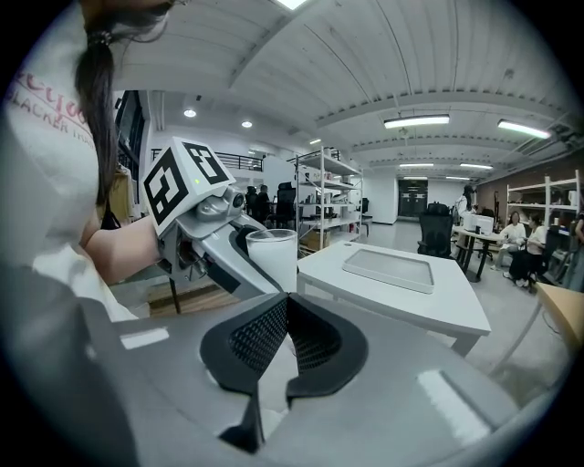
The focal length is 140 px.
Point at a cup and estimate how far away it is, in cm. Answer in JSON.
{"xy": [272, 255], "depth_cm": 13.4}
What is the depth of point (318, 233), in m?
2.27
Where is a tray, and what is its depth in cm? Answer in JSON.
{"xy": [388, 267], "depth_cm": 49.7}
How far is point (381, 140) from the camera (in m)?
2.96
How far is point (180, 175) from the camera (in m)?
0.09
